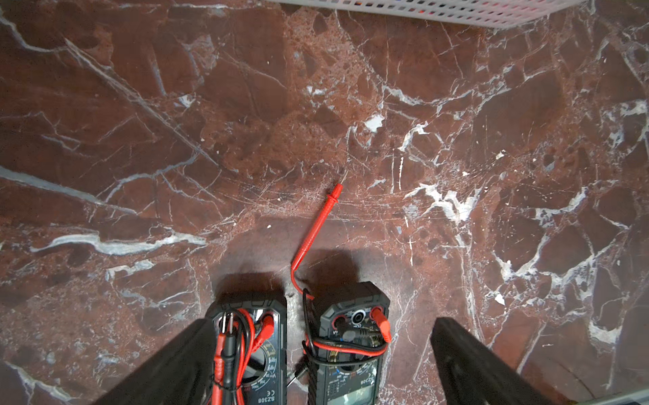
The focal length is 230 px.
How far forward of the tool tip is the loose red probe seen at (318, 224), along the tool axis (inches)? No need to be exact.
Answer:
about 5 inches
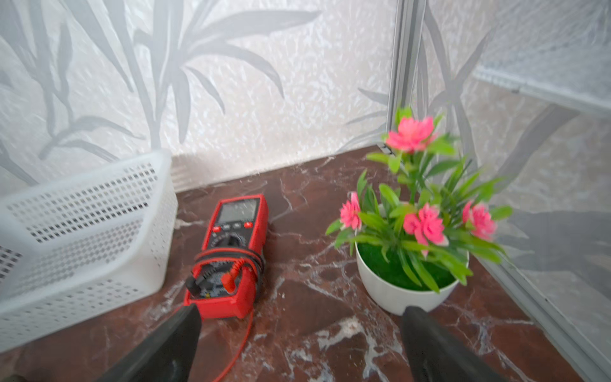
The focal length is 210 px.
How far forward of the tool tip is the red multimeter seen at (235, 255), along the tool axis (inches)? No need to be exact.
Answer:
about 5 inches
